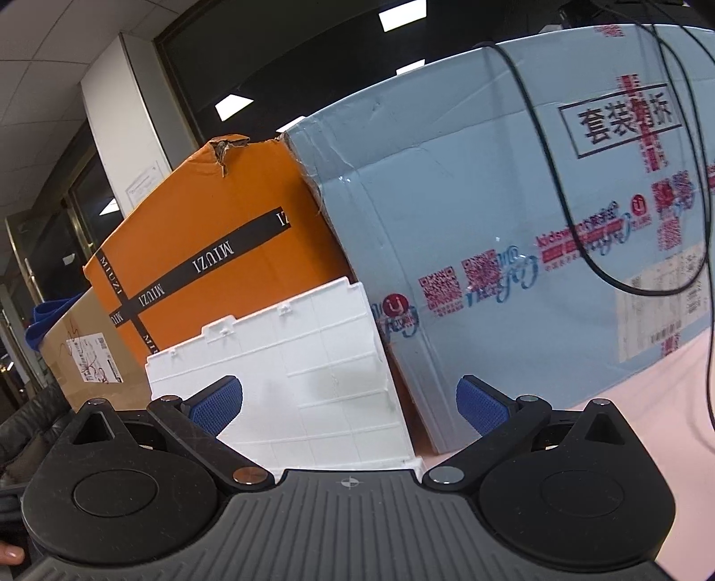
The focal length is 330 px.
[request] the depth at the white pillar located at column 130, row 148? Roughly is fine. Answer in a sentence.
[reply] I'd estimate 1.52 meters.
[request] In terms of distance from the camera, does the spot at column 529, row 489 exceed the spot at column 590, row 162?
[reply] no
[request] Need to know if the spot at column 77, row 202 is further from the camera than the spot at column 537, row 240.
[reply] yes
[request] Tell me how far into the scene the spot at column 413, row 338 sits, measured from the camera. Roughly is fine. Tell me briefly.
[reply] 0.22 meters from the camera.
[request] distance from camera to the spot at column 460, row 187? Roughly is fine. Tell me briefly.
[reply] 0.19 meters from the camera.
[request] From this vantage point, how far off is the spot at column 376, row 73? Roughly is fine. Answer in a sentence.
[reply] Its depth is about 3.27 meters.
